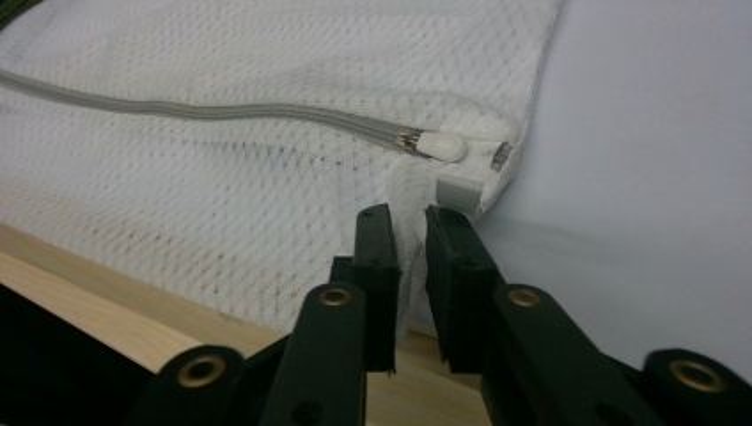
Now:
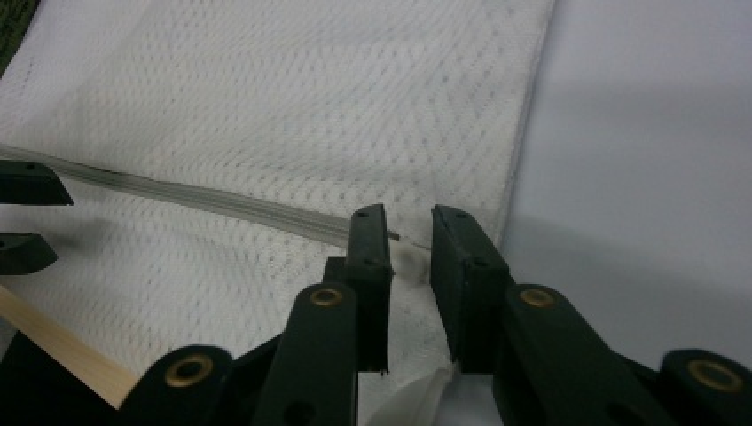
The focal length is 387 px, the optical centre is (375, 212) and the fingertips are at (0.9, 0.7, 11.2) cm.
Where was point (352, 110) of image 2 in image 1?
[395, 59]
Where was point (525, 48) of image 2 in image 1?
[544, 20]
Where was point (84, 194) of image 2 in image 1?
[99, 120]
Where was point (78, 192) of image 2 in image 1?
[93, 119]
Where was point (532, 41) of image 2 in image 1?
[548, 16]
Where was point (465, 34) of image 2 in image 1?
[496, 9]
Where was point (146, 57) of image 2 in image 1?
[192, 15]
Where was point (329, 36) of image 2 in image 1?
[376, 9]
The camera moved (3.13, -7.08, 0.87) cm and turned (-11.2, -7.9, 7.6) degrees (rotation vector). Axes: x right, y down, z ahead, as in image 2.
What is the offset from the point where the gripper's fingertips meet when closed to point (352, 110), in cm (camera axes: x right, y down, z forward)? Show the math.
Match in image 1: (395, 59)
Lens distortion: small
Corrected for the turn = (395, 59) rotated by (11.2, 7.9, -7.6) degrees = (426, -45)
Shift in y = -45 − 110 = -155 px
Pixels from centre = -45 − 212 = -257 px
Depth = (focal length × move down − pixels from centre × move ahead) / shift = (387 × (-7.08) − (-257) × 0.87) / (-155) = (-2739.96 − (-223.59)) / (-155) = -2516.37 / (-155) = 16.2 cm
Right of the camera = (x − centre x) × depth / focal length = (352 − 375) × 16.2 / 387 = -1.0 cm
Down from the camera = (y − centre y) × depth / focal length = (110 − 212) × 16.2 / 387 = -4.3 cm
Offset = (right, down, depth) − fingertips = (-1.0, -4.3, 16.2) − (0.9, 0.7, 11.2) = (-1.9, -5.0, 5.0) cm
Between the fingers? no
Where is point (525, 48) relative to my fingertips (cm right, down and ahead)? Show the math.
Match in image 1: (544, 20)
Lens distortion: small
Corrected for the turn = (544, 20) rotated by (11.2, 7.9, -7.6) degrees = (603, -137)
Shift in y = -137 − 48 = -185 px
Pixels from centre = -137 − 212 = -349 px
Depth = (focal length × move down − pixels from centre × move ahead) / shift = (387 × (-7.08) − (-349) × 0.87) / (-185) = (-2739.96 − (-303.63)) / (-185) = -2436.33 / (-185) = 13.2 cm
Right of the camera = (x − centre x) × depth / focal length = (525 − 375) × 13.2 / 387 = 5.1 cm
Down from the camera = (y − centre y) × depth / focal length = (48 − 212) × 13.2 / 387 = -5.6 cm
Offset = (right, down, depth) − fingertips = (5.1, -5.6, 13.2) − (0.9, 0.7, 11.2) = (4.2, -6.3, 2.0) cm
Between the fingers? no
